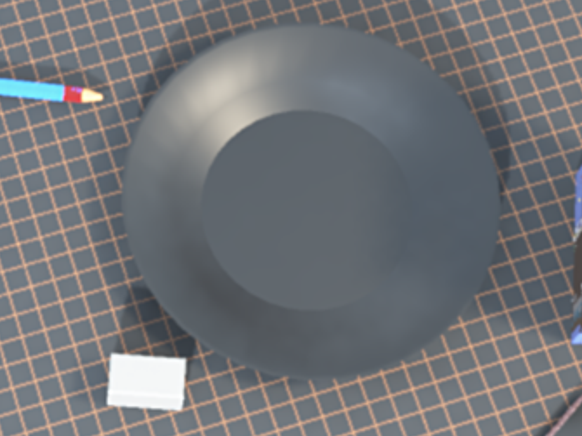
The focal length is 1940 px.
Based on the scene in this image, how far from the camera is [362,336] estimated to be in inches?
38.42

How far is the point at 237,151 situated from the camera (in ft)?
3.32

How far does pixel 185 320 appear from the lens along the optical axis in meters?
0.96

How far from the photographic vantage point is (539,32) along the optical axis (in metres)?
1.05

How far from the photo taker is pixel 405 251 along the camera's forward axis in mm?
1002

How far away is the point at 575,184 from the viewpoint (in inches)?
40.45

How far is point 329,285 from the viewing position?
0.99 m

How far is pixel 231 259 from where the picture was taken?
39.06 inches
